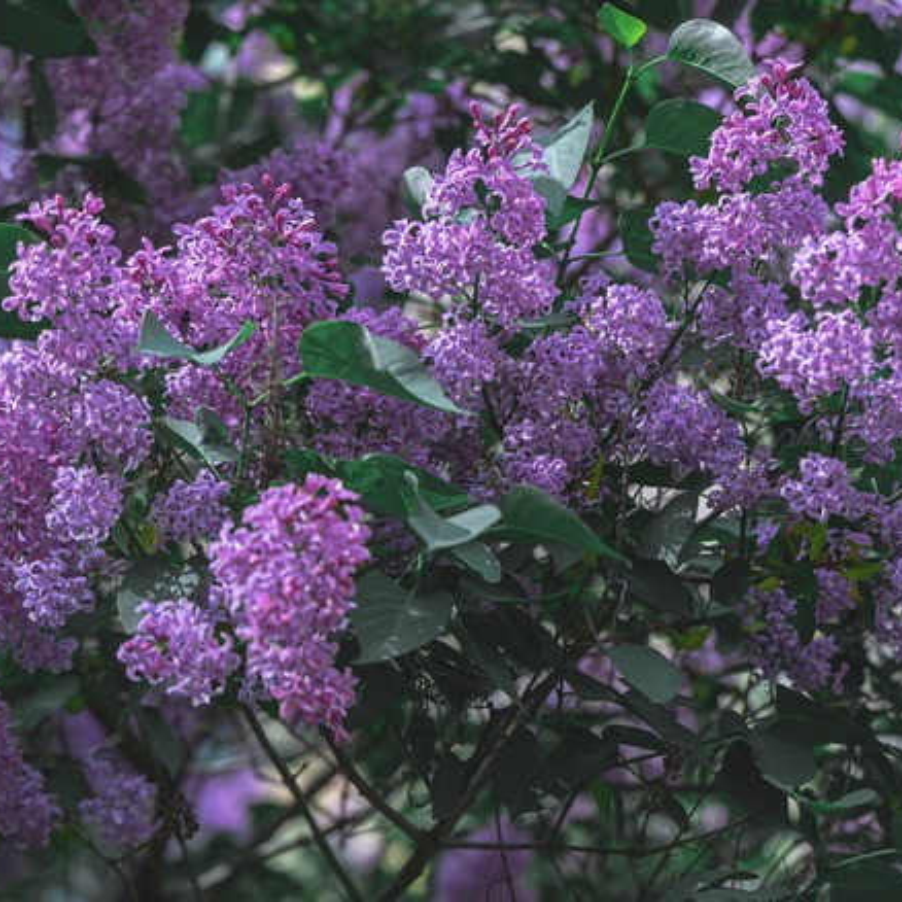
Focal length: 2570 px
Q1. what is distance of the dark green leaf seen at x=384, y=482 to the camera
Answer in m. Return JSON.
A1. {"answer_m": 1.053}

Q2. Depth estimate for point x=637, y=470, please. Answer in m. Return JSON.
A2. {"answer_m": 1.177}

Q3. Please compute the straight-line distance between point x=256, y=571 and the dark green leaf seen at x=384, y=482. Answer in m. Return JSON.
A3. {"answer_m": 0.089}

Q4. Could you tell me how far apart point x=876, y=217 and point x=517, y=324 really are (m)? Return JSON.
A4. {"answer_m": 0.163}

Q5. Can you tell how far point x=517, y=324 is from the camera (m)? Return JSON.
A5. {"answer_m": 1.131}

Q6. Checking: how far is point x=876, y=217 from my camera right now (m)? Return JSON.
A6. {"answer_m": 1.098}

